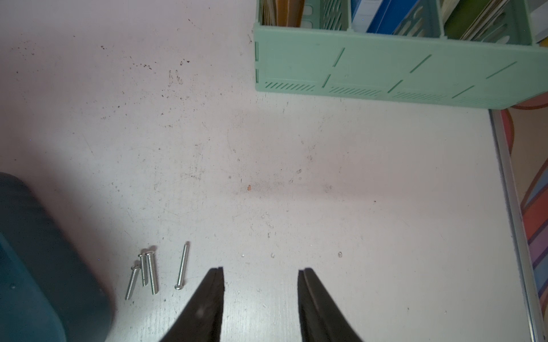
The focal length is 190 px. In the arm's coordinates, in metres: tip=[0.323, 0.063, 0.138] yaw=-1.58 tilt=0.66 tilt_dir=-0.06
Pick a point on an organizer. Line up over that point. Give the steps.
Organizer: pixel (413, 65)
Where the gripper would land: (261, 241)
Offset right in the image ≈ 0.148 m
Offset up in the image ≈ 0.166 m
Image right, in the arm's axes = (cos(yaw), sin(yaw)) = (cos(-1.58), sin(-1.58)) = (-0.009, -1.000)
Image up, in the arm's axes = (-sin(yaw), cos(yaw)) = (1.000, -0.009)
Move = offset right × image right + offset up × image up = 0.148 × (-0.009, -1.000) + 0.166 × (1.000, -0.009) = (0.165, -0.149) m
Goal = tip + move = (0.323, 0.063) + (0.165, -0.149) = (0.488, -0.086) m
Distance to move = √(0.165² + (-0.149)²) = 0.222 m
Lined up before the move (within 0.02 m)? 0.222 ≥ 0.02, so no
